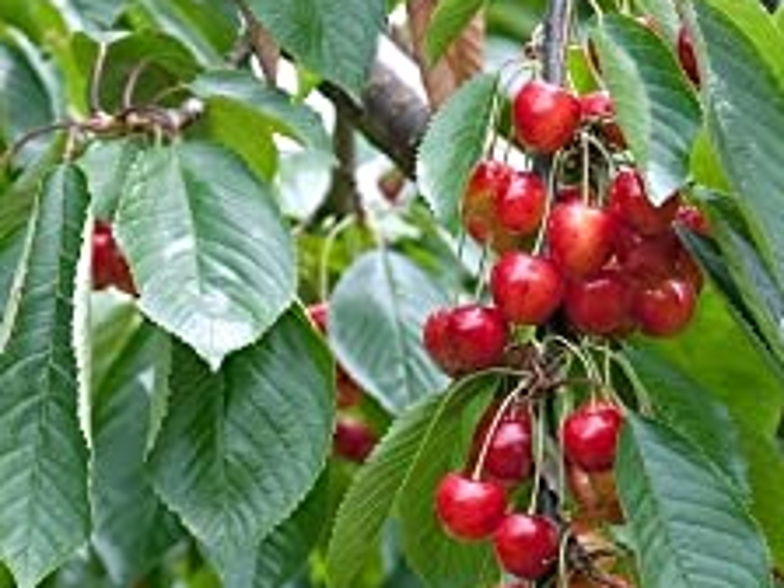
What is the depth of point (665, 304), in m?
1.56
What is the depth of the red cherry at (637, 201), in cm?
154.4
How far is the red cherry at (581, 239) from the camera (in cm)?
153.2
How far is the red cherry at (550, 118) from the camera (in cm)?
154.9
